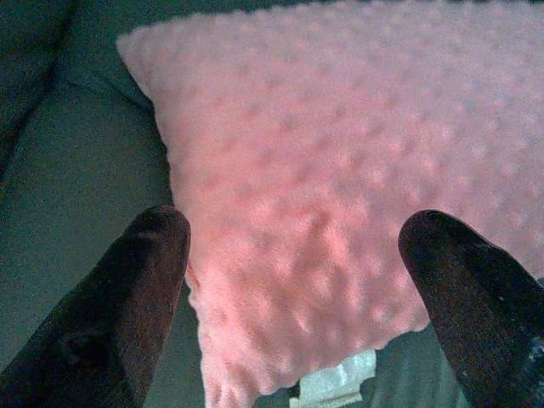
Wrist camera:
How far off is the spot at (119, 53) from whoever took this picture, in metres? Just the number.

0.252

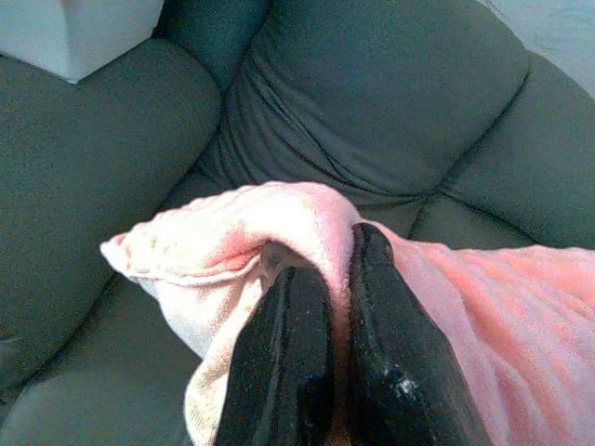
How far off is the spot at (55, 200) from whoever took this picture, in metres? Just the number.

0.363

